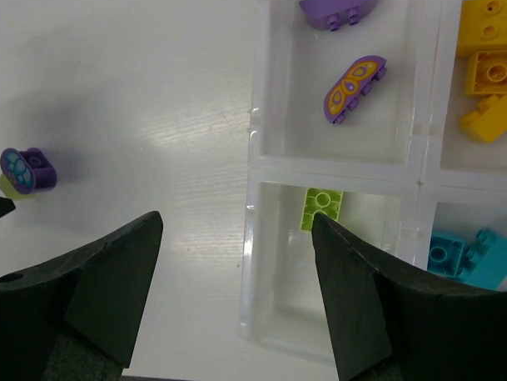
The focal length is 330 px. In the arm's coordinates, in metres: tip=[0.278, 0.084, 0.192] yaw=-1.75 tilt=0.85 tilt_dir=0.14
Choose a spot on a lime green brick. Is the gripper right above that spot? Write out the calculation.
Lime green brick: at (325, 201)
Spot straight below the gripper: (304, 184)
Gap right in the picture: about 0.023 m
Gap up in the picture: about -0.012 m
Picture right, in the arm's axes = (cos(yaw), sin(yaw)) = (cos(-1.75), sin(-1.75)) = (-0.178, -0.984)
Picture up, in the arm's axes = (-sin(yaw), cos(yaw)) = (0.984, -0.178)
Move = gap right * picture right + gap up * picture up = 0.023 * (-0.178, -0.984) + (-0.012) * (0.984, -0.178) = (-0.016, -0.020) m
Target = tip + move = (0.278, 0.084) + (-0.016, -0.020) = (0.262, 0.064) m
Length of the move = sqrt((-0.016)^2 + (-0.020)^2) = 0.026 m
Lined up (within 0.02 m)? 0.026 >= 0.02, so no
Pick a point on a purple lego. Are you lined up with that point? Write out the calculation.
Purple lego: at (346, 3)
Spot straight below the gripper: (304, 184)
Gap right in the picture: about 0.038 m
Gap up in the picture: about 0.147 m
Picture right, in the arm's axes = (cos(yaw), sin(yaw)) = (cos(-1.75), sin(-1.75)) = (-0.178, -0.984)
Picture up, in the arm's axes = (-sin(yaw), cos(yaw)) = (0.984, -0.178)
Move = gap right * picture right + gap up * picture up = 0.038 * (-0.178, -0.984) + 0.147 * (0.984, -0.178) = (0.138, -0.064) m
Target = tip + move = (0.278, 0.084) + (0.138, -0.064) = (0.416, 0.020) m
Length of the move = sqrt(0.138^2 + (-0.064)^2) = 0.152 m
Lined up (within 0.02 m)? 0.152 >= 0.02, so no
